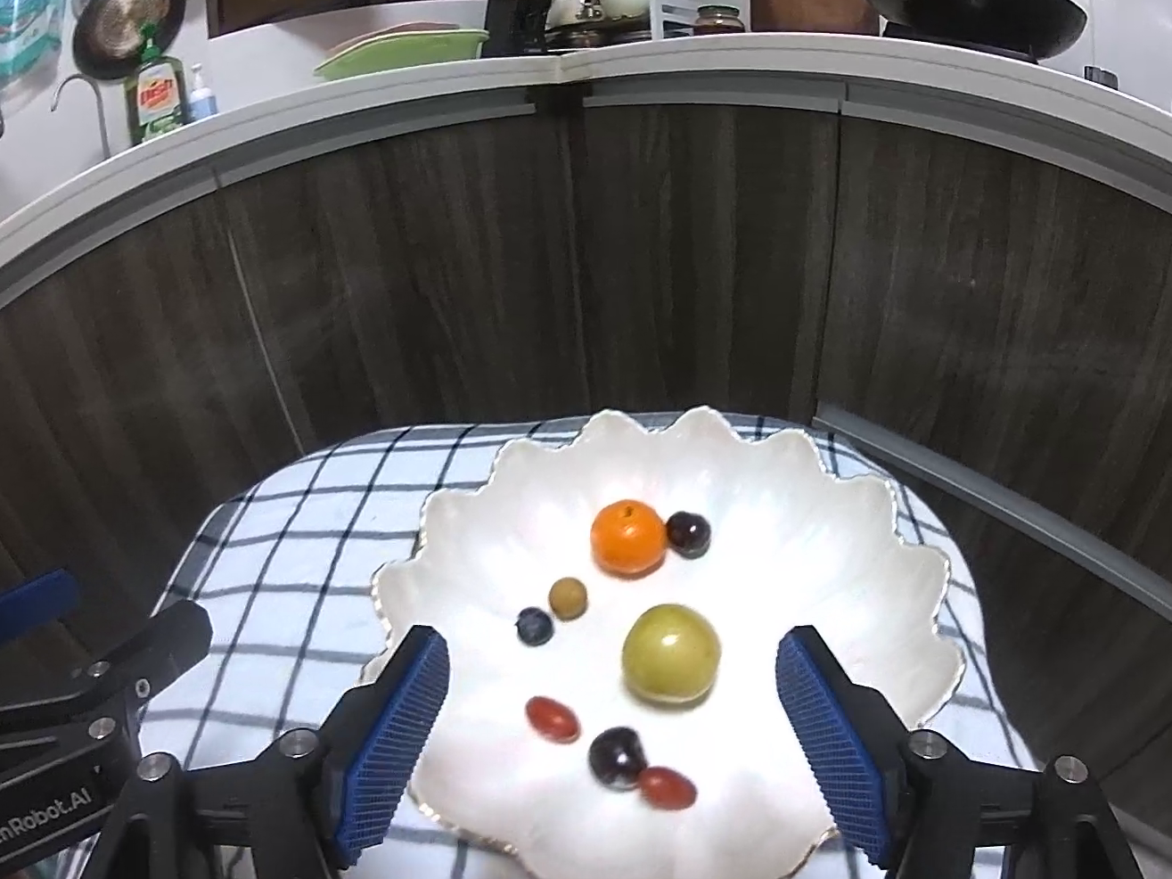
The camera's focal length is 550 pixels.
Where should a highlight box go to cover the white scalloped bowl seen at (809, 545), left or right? Right.
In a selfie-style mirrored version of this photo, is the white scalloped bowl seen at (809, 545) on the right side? No.
